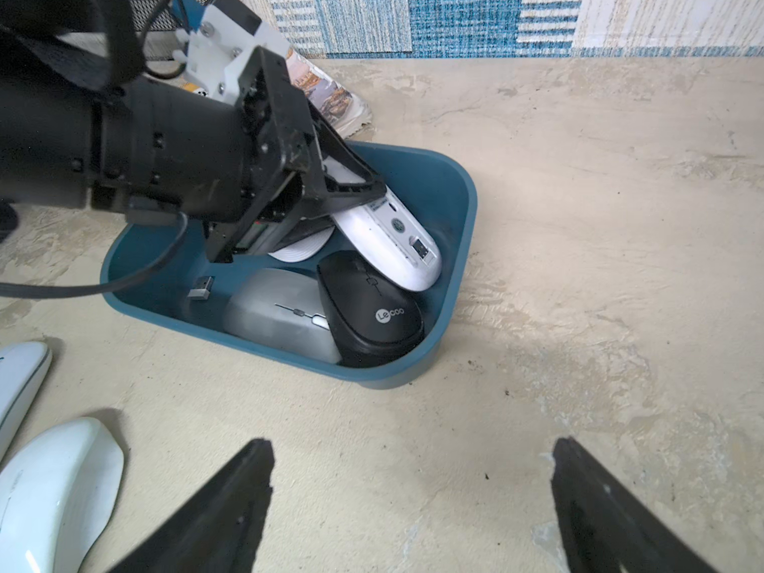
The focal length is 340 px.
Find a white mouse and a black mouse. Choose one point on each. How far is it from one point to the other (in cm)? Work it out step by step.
White mouse: at (393, 242), depth: about 23.6 cm
Black mouse: at (368, 310), depth: about 22.4 cm
Gap across the image: about 4.5 cm
Depth gap = 23.6 - 22.4 = 1.2 cm
Straight-line distance = sqrt(gap across the image^2 + depth gap^2) = sqrt(4.5^2 + 1.2^2) = 4.7 cm
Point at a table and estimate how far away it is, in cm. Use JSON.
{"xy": [614, 282], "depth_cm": 25.4}
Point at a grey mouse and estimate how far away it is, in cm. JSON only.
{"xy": [275, 315], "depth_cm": 24.1}
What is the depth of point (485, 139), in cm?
35.4
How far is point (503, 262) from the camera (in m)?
0.274
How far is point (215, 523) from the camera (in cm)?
7.0
